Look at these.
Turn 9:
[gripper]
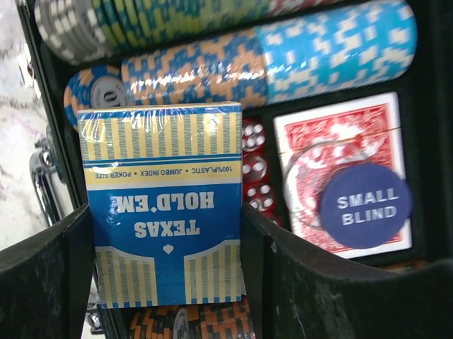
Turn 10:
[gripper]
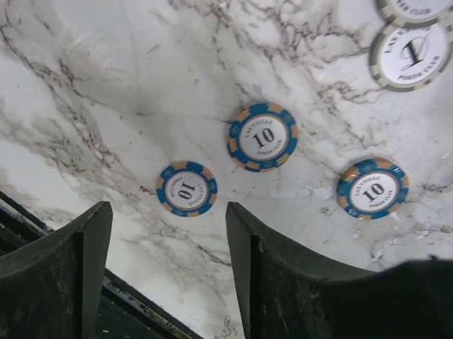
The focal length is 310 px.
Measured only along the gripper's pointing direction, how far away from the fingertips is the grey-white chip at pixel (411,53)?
68 millimetres

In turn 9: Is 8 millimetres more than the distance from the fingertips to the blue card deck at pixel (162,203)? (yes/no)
no

